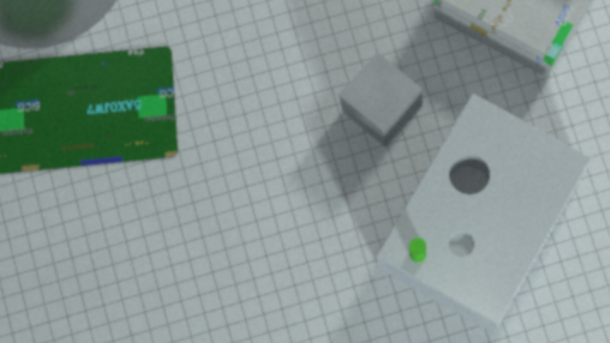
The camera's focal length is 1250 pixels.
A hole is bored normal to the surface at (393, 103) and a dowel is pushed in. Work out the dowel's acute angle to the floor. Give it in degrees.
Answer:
90 deg.
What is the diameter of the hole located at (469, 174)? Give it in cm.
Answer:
1.8 centimetres.
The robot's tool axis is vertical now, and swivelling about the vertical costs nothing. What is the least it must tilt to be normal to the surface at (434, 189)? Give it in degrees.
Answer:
0 deg.
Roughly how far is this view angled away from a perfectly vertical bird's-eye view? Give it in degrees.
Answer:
15 deg.
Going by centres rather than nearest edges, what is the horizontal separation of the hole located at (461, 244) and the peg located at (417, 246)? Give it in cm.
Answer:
1.9 centimetres.
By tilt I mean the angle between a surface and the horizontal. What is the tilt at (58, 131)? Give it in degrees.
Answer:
0 deg.
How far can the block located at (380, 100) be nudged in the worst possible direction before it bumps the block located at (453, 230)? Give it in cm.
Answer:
2.1 centimetres.
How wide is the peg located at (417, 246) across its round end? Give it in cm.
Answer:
0.7 centimetres.
